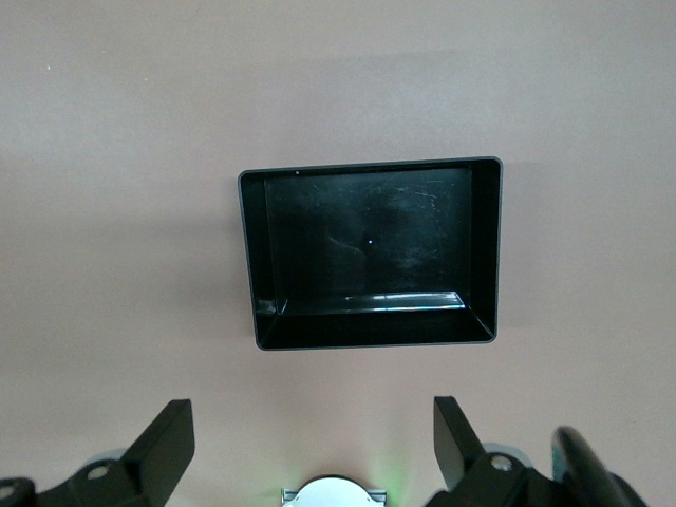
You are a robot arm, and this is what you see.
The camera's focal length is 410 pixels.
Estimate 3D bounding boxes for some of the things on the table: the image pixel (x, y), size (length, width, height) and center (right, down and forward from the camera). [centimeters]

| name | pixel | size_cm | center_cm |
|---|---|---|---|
| black plastic tray | [380, 254] | [33.1, 24.3, 8.7] | [4.8, -0.3, 57.5] |

